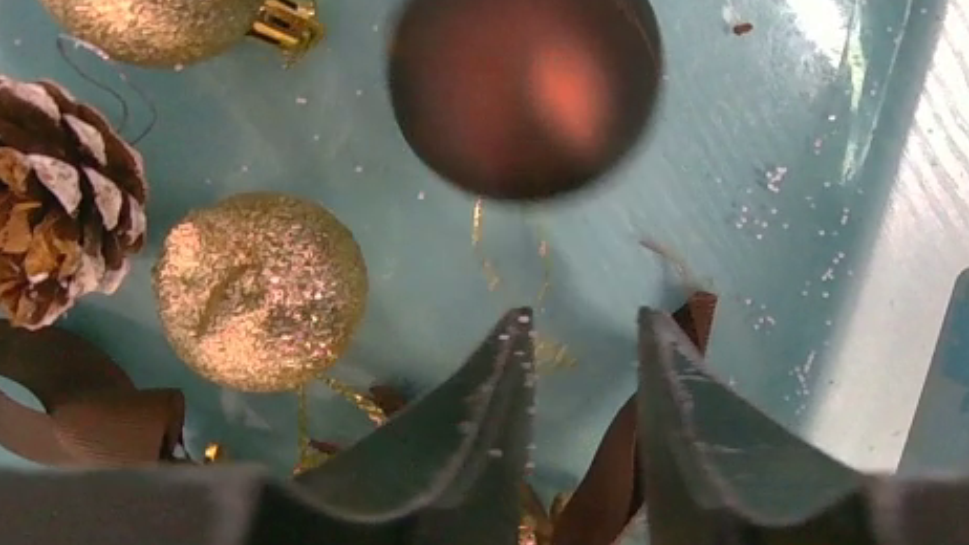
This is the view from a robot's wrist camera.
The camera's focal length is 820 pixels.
Query: Project the fingertip-to-frosted pine cone vector onto the approach axis: how long is it? (in m) Return JSON.
Result: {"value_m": 0.010}
Query: From the tips of the fingers, how far is it to the glittery gold bauble at (259, 277)? (in m) Return JSON.
Result: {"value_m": 0.058}
Query: Right or left: which way to slide the gripper toward the frosted pine cone? Return JSON.
Result: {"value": "left"}
